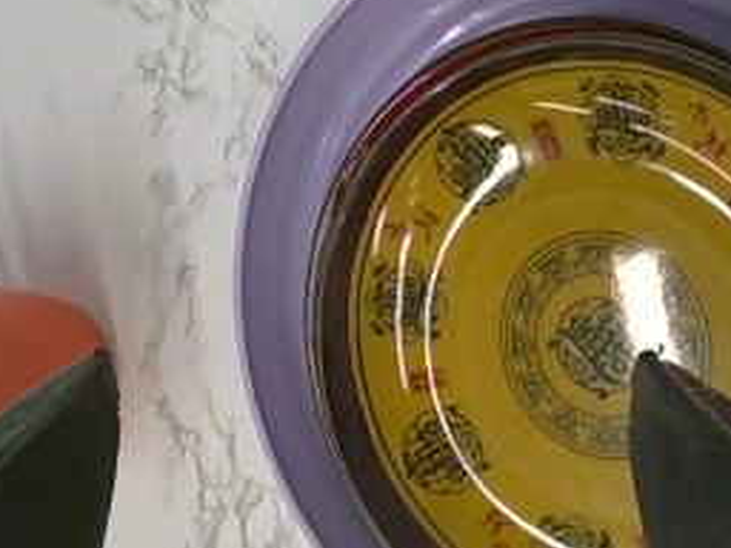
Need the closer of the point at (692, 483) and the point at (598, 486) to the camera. the point at (692, 483)
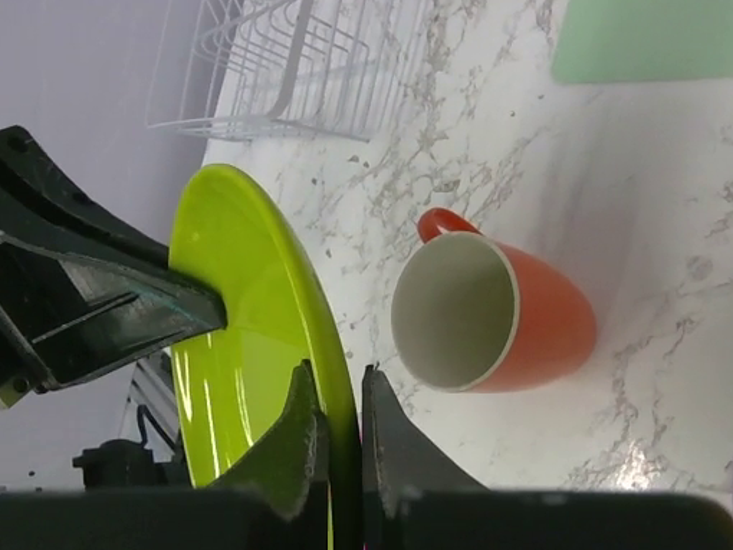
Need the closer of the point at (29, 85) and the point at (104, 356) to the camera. the point at (104, 356)
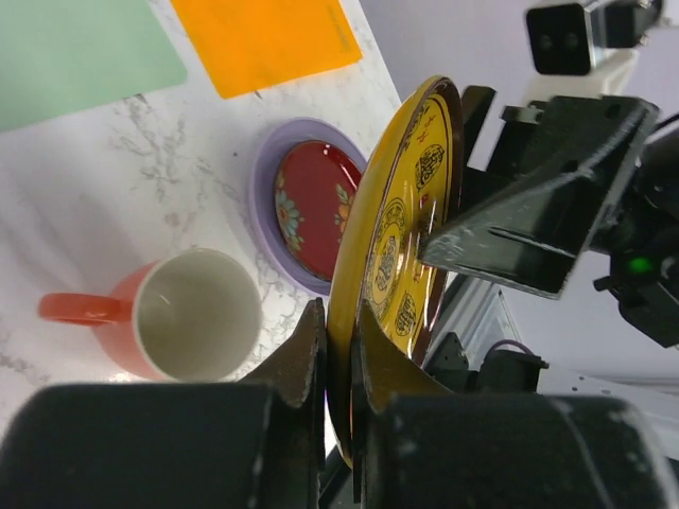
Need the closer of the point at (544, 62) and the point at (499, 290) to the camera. the point at (544, 62)
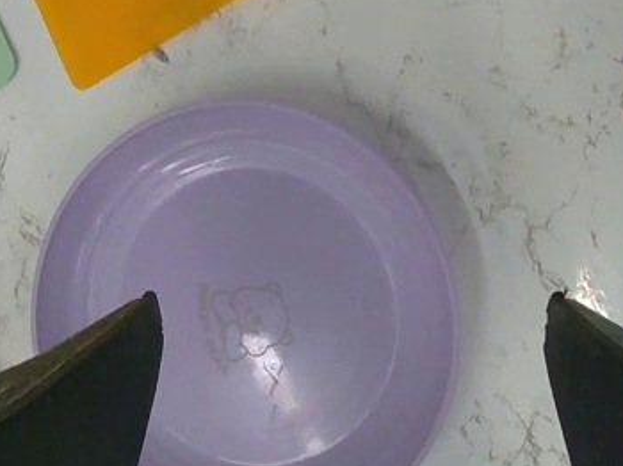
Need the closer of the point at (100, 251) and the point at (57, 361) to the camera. the point at (57, 361)
